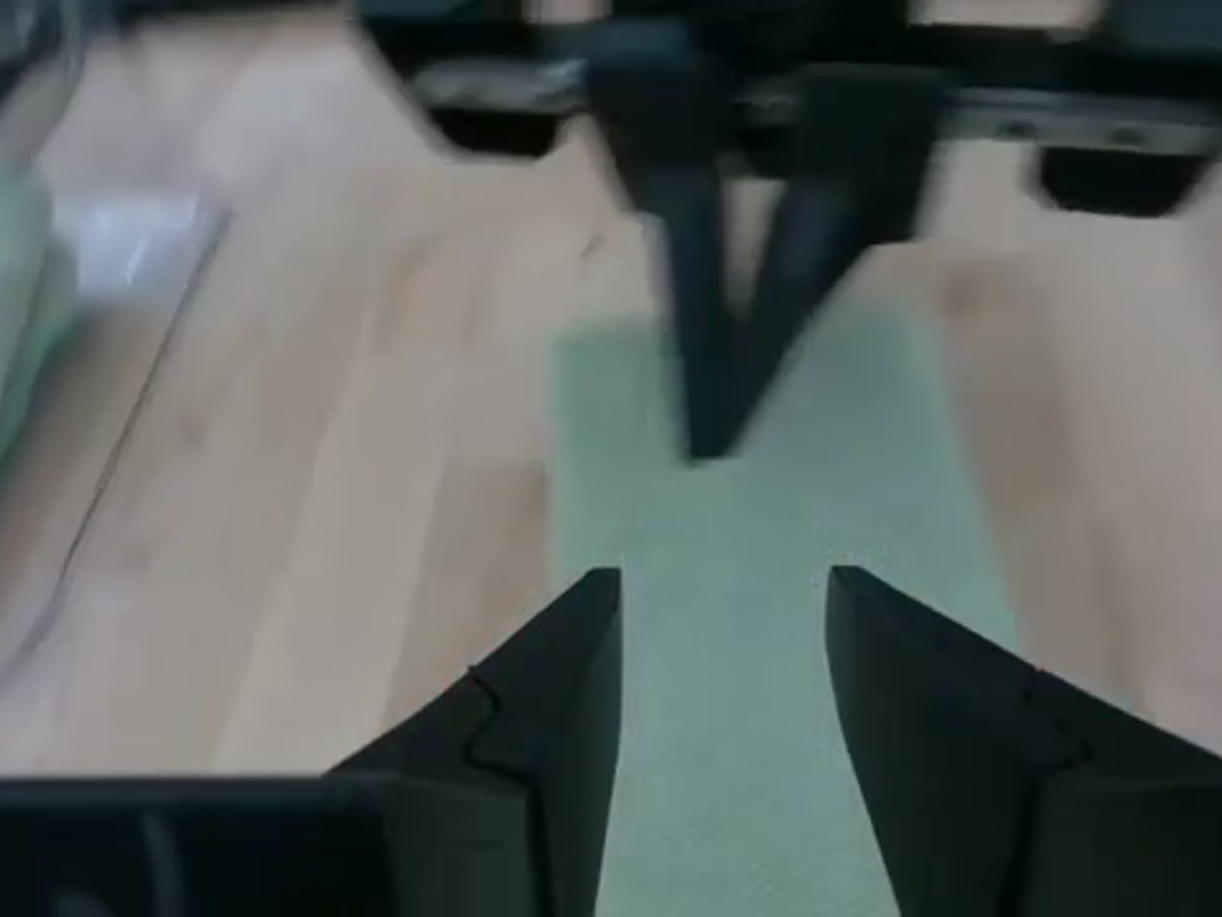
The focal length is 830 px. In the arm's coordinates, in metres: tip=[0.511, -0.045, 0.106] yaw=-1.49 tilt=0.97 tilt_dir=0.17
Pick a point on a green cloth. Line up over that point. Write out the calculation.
Green cloth: pixel (739, 836)
Spot straight below the gripper: (757, 800)
Gap right in the image: about -0.005 m
Gap up in the image: about -0.009 m
Image right, in the arm's axes = (cos(yaw), sin(yaw)) = (cos(-1.49), sin(-1.49)) = (0.081, -0.997)
Image up, in the arm's axes = (-sin(yaw), cos(yaw)) = (0.997, 0.081)
Move = gap right * image right + gap up * image up = -0.005 * (0.081, -0.997) + (-0.009) * (0.997, 0.081) = (-0.009, 0.004) m
Goal = tip + move = (0.511, -0.045) + (-0.009, 0.004) = (0.502, -0.041) m
Distance to move = sqrt((-0.009)^2 + 0.004^2) = 0.010 m
Already lined up (within 0.02 m)? 0.010 < 0.02, so yes
